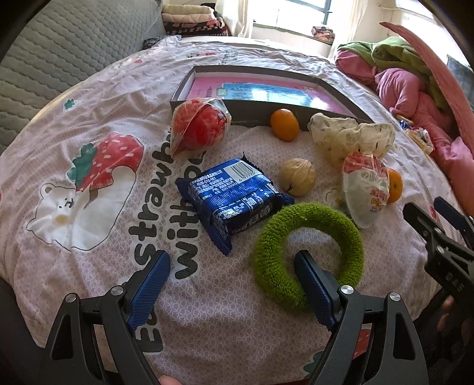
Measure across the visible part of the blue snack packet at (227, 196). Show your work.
True size ≈ 5.9 cm
Edges: (199, 219), (261, 171)
Size in the image = √((261 − 199)² + (219 − 171)²) = 78 px
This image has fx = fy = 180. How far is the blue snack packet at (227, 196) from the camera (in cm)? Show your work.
Distance from the camera = focal length × true size / size in the image = 180 × 5.9 / 78 = 13.6 cm
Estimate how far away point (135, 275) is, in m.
0.08
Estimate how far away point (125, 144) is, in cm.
16.1
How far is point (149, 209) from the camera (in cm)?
13.2
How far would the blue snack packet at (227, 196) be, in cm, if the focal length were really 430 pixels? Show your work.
Distance from the camera = focal length × true size / size in the image = 430 × 5.9 / 78 = 32.5 cm
